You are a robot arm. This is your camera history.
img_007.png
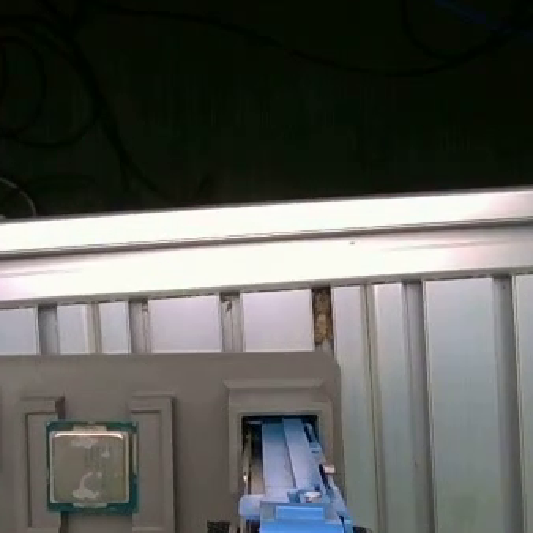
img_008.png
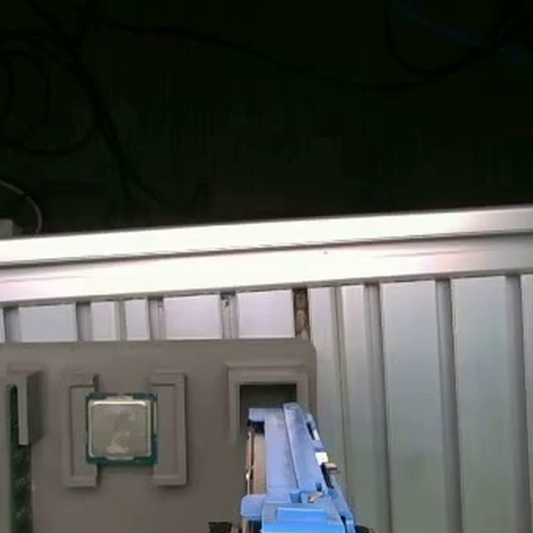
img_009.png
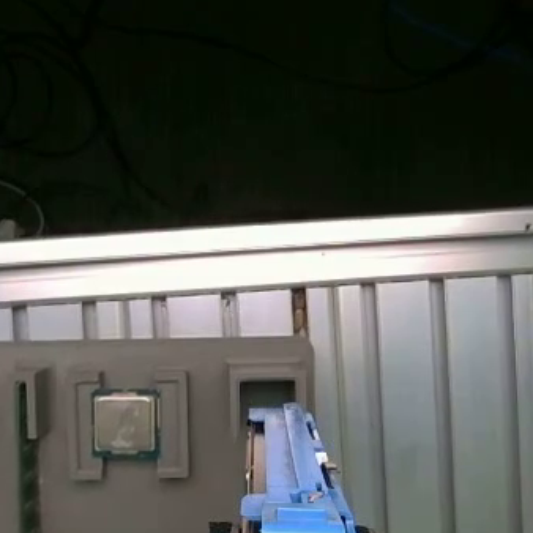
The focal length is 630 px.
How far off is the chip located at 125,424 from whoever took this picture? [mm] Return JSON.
{"result_mm": 337}
